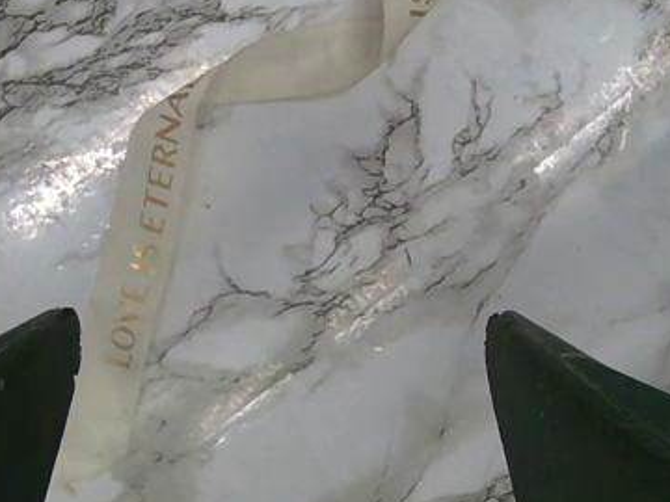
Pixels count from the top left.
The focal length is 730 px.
Question: So how far is the surface at <468, 138> from the surface at <26, 211>? Reply in plain English.
Answer: The Euclidean distance from the surface at <468, 138> to the surface at <26, 211> measures 16 cm.

Question: How far is the surface at <321, 69> located from the surface at <650, 125>? Reply in plain English.
Answer: The direct distance between the surface at <321, 69> and the surface at <650, 125> works out to 13 cm.

Question: i need the depth for the surface at <257, 452>
Reply in plain English.
Answer: The photo places the surface at <257, 452> at a depth of 29 cm.

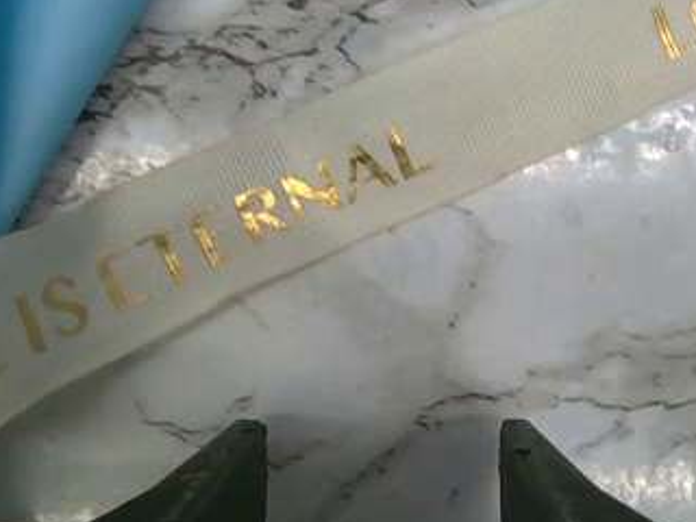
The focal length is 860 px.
Question: So how far is the surface at <325, 296> from the surface at <109, 249>? Reply in plain English.
Answer: The Euclidean distance from the surface at <325, 296> to the surface at <109, 249> measures 4 cm.

Question: How far is the surface at <562, 242> located from the surface at <142, 464>? Reply in plain English.
Answer: The direct distance between the surface at <562, 242> and the surface at <142, 464> works out to 9 cm.

Question: i need the depth for the surface at <325, 296>
Reply in plain English.
Answer: The photo places the surface at <325, 296> at a depth of 15 cm.

